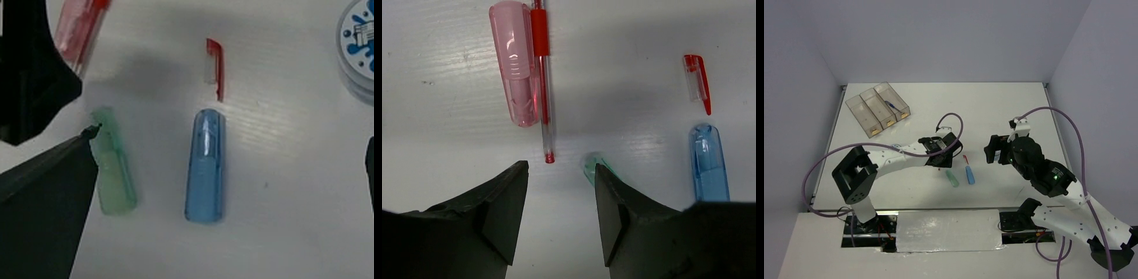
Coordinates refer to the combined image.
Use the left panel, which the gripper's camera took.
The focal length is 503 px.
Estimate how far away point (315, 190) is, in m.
0.361
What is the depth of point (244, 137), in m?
0.381
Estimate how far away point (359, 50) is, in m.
0.307
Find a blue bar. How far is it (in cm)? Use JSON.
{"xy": [201, 165], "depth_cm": 37.0}
